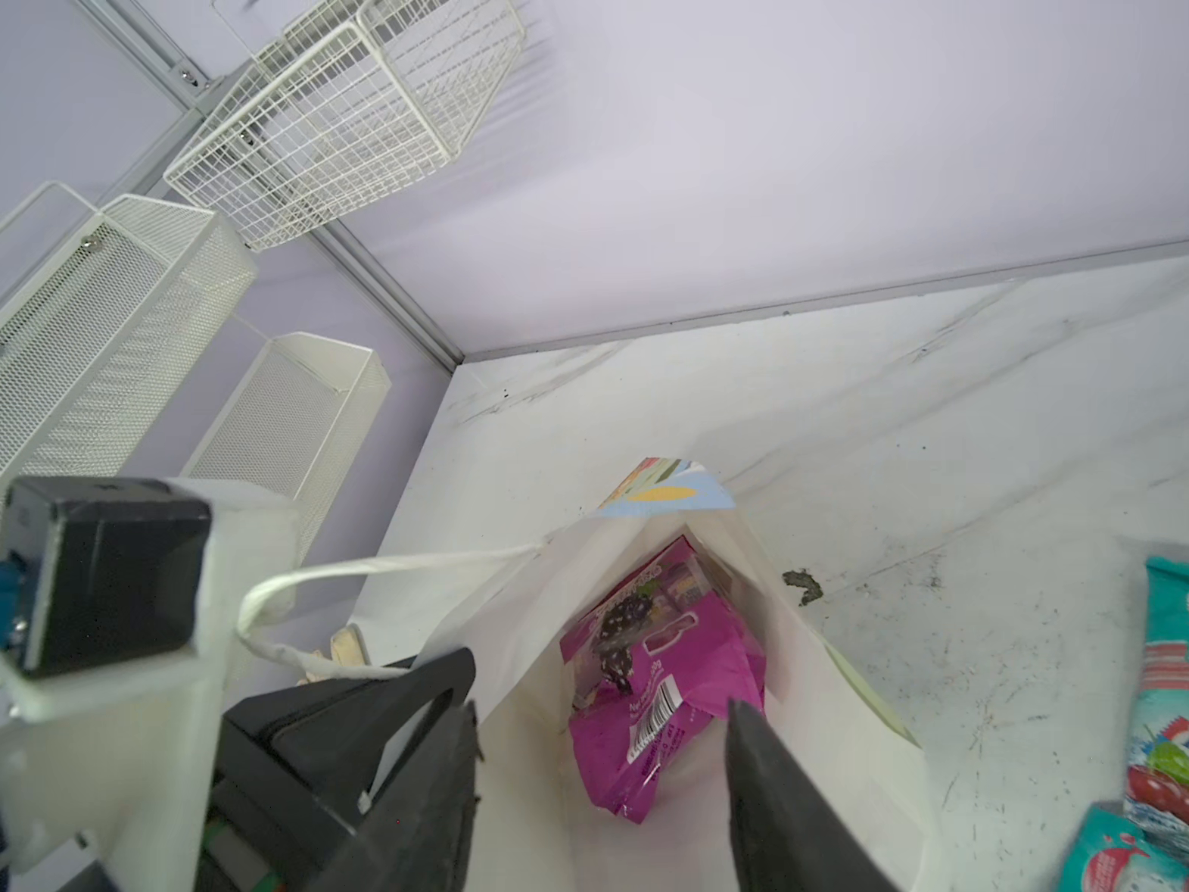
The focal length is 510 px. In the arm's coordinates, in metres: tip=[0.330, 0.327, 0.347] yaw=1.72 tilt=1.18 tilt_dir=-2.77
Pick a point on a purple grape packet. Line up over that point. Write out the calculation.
Purple grape packet: at (665, 654)
Spot straight below the gripper: (844, 831)
Error right in the picture ≈ -0.062 m
Error up in the picture ≈ 0.077 m
Picture right, in the arm's axes = (cos(yaw), sin(yaw)) = (cos(1.72), sin(1.72)) = (-0.149, 0.989)
Picture up, in the arm's axes = (-sin(yaw), cos(yaw)) = (-0.989, -0.149)
Move = error right · picture right + error up · picture up = -0.062 · (-0.149, 0.989) + 0.077 · (-0.989, -0.149) = (-0.067, -0.073) m
Target = tip + move = (0.330, 0.327) + (-0.067, -0.073) = (0.263, 0.254) m
Length of the move = √((-0.067)² + (-0.073)²) = 0.099 m
Already lined up (within 0.02 m)? 0.099 ≥ 0.02, so no
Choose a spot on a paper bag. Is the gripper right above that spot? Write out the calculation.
Paper bag: at (655, 862)
Spot straight below the gripper: (844, 831)
Error right in the picture ≈ -0.091 m
Error up in the picture ≈ -0.016 m
Picture right, in the arm's axes = (cos(yaw), sin(yaw)) = (cos(1.72), sin(1.72)) = (-0.149, 0.989)
Picture up, in the arm's axes = (-sin(yaw), cos(yaw)) = (-0.989, -0.149)
Move = error right · picture right + error up · picture up = -0.091 · (-0.149, 0.989) + (-0.016) · (-0.989, -0.149) = (0.029, -0.088) m
Target = tip + move = (0.330, 0.327) + (0.029, -0.088) = (0.359, 0.239) m
Length of the move = √(0.029² + (-0.088)²) = 0.093 m
Lined up (within 0.02 m)? 0.093 ≥ 0.02, so no
